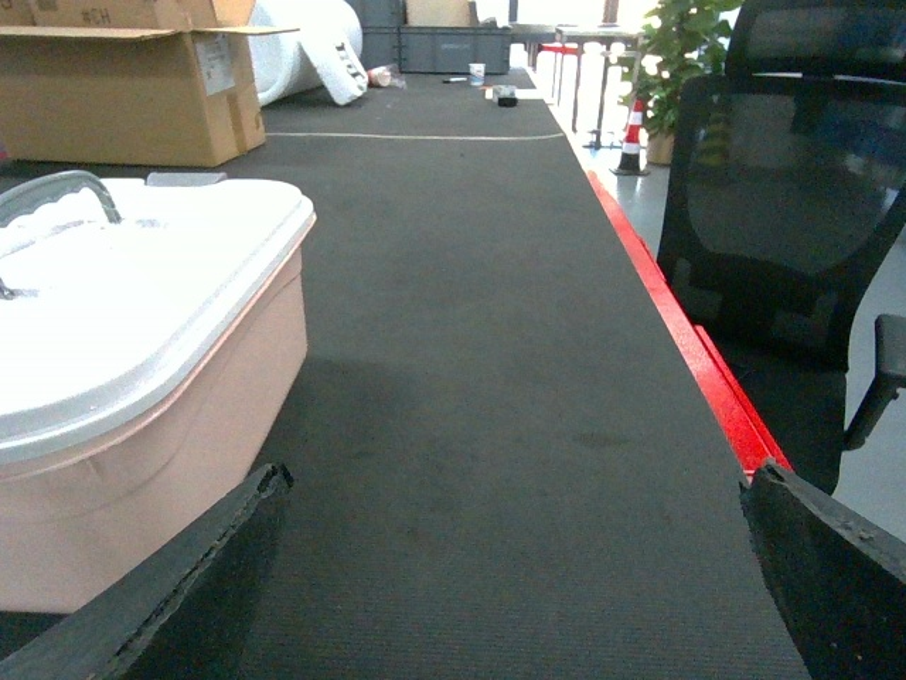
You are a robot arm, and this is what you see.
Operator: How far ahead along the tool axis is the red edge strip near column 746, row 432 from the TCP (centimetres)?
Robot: 28.9 centimetres more.
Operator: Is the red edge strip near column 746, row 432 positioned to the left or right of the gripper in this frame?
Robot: Right, judging by the image.
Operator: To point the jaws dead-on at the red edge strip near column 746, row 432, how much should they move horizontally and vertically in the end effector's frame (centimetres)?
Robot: Shift 21.6 centimetres to the right and 21.4 centimetres down.
